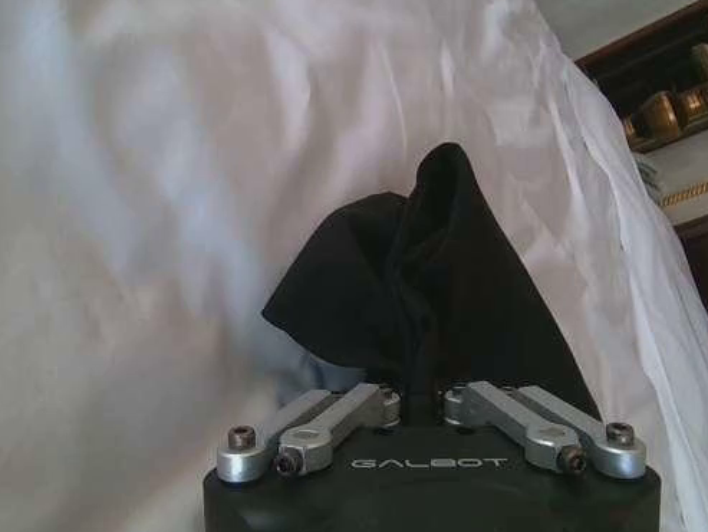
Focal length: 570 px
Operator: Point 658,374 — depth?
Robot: About 77.5 cm from the camera.
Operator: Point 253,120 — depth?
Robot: About 19.9 cm from the camera.
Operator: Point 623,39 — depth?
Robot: About 327.4 cm from the camera.
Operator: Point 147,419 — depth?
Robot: About 14.6 cm from the camera.
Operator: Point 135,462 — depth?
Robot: About 14.1 cm from the camera.
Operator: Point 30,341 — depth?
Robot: About 12.4 cm from the camera.
